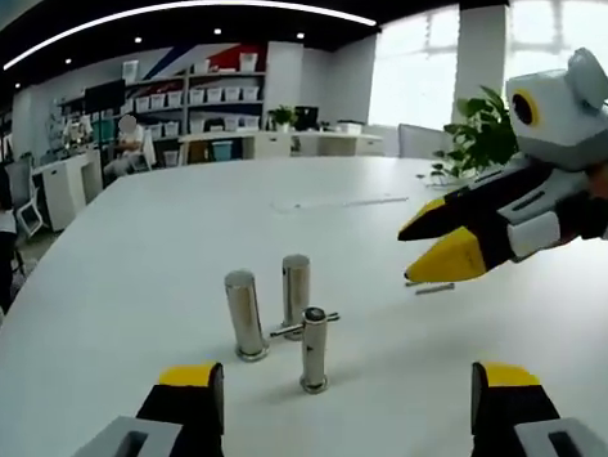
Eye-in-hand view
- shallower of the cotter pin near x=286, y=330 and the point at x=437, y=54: cotter pin near x=286, y=330
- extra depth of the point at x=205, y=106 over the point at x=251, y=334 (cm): 422.0
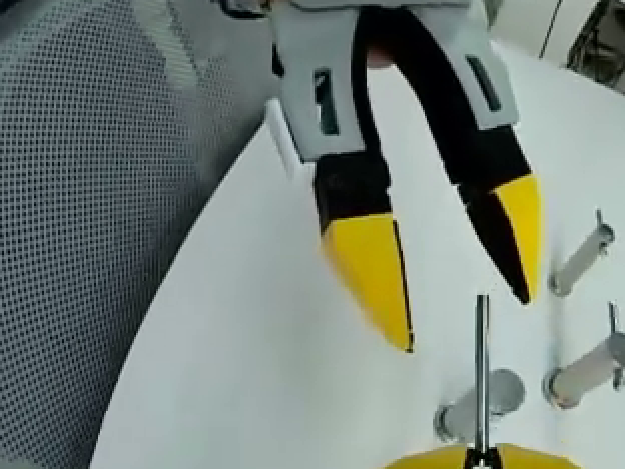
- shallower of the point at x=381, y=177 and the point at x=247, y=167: point at x=381, y=177
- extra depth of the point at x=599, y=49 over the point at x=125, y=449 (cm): 178.8
